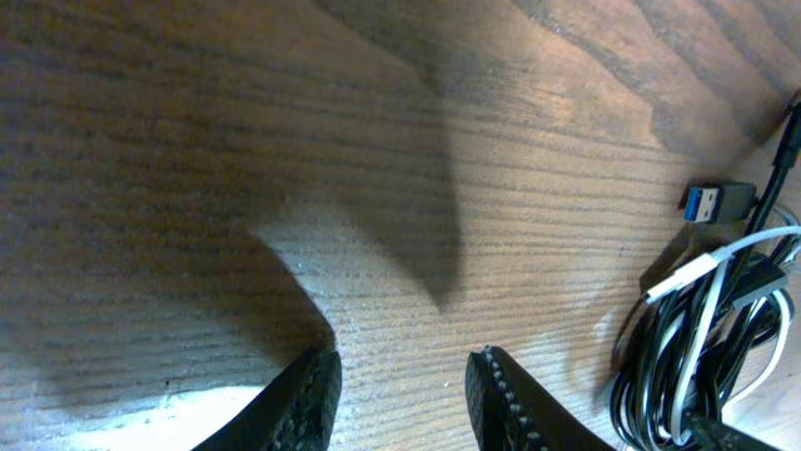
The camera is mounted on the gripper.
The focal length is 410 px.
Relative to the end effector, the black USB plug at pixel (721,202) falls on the right.
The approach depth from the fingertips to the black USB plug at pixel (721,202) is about 6.7 centimetres.
